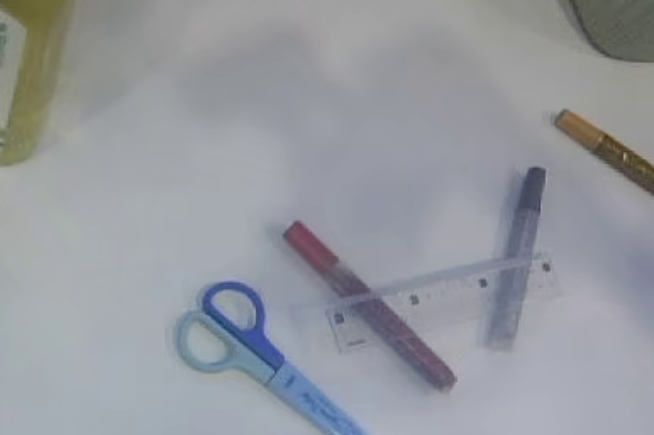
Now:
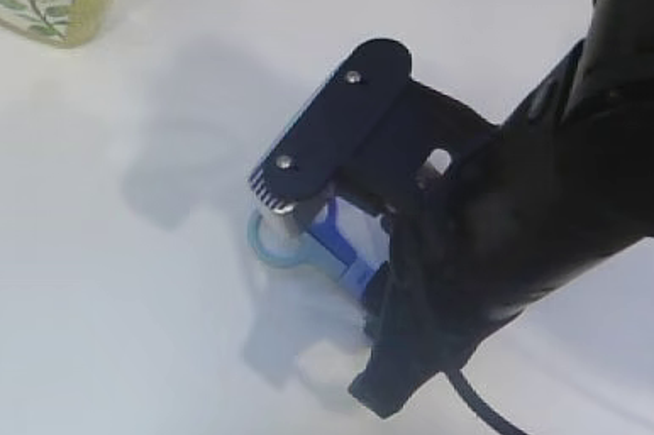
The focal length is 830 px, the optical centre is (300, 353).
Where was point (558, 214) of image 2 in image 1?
moved
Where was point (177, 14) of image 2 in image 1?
[110, 134]
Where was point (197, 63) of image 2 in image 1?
[129, 179]
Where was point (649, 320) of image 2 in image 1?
[564, 418]
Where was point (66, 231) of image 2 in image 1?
out of view
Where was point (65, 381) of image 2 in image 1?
out of view
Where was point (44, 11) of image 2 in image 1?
out of view
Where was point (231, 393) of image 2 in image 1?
out of view
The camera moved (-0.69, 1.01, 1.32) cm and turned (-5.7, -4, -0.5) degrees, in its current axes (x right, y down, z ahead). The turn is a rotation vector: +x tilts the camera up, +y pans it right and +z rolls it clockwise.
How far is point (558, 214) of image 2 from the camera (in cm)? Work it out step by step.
In image 1: it moved, so can't triangulate
Depth: about 22.4 cm
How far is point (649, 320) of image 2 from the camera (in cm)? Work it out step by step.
In image 1: (564, 418)
Lens distortion: small
Corrected for the turn = (564, 418) rotated by (5.7, 4, 0.5) degrees = (628, 338)
Parallax in x = 628 - 649 = -21 px
Pixels from centre = 628 - 300 = 328 px
Depth = (focal length * move right - pixels from centre * move ahead) / parallax = (830 * (-0.69) - 328 * 1.32) / (-21) = (-572.7 - 432.96) / (-21) = -1005.66 / (-21) = 47.9 cm
